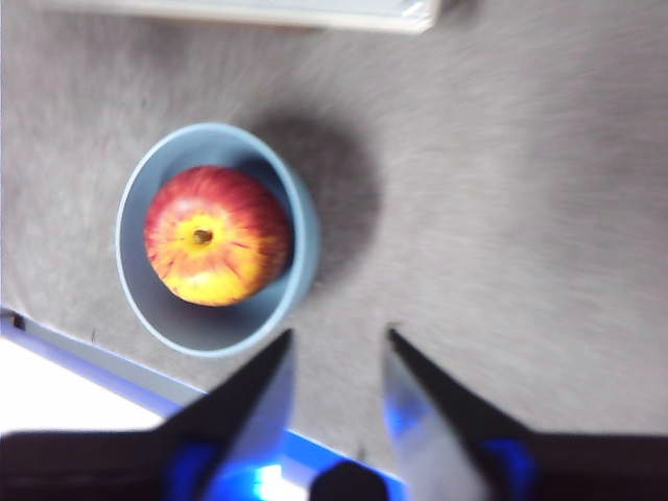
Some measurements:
If this photo were flipped top-to-bottom, on which side would the bowl at pixel (205, 331) appear, left or right?
a. left
b. right
Answer:
a. left
If the apple slid straight away from the gripper, which way would it move across this image, left or right?
a. right
b. left
Answer:
b. left
